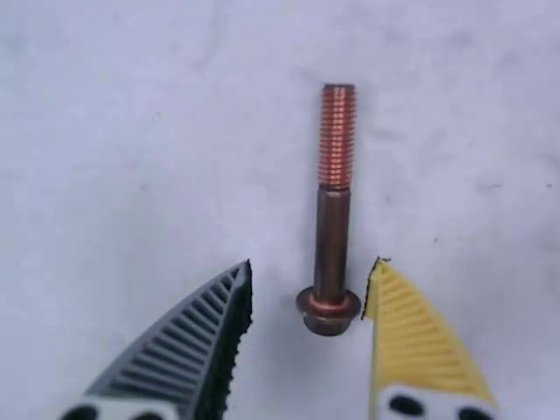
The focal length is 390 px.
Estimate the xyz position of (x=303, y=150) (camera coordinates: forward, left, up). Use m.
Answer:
(0.120, -0.007, 0.019)

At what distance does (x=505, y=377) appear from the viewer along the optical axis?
0.139 metres

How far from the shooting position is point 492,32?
9.9 centimetres

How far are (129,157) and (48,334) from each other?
9.1cm

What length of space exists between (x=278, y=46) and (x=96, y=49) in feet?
0.179

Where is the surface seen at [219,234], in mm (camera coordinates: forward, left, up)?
(134, 21, -7)

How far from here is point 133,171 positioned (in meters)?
0.130

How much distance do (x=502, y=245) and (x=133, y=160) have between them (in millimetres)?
121

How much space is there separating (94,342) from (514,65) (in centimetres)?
17.5

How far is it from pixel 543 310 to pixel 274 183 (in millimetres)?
98

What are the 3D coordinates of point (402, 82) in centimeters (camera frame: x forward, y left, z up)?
(10.7, -3.3, 3.5)

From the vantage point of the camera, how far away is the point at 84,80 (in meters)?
0.121

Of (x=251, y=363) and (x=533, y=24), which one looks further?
(x=251, y=363)

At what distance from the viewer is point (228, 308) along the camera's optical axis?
10.4cm

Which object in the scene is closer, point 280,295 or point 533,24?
point 533,24

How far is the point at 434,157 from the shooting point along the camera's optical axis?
0.116 m

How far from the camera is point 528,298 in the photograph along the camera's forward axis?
130 millimetres

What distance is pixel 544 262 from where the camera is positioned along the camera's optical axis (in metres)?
0.124

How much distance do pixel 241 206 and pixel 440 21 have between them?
0.076 metres

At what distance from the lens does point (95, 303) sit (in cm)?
15.4
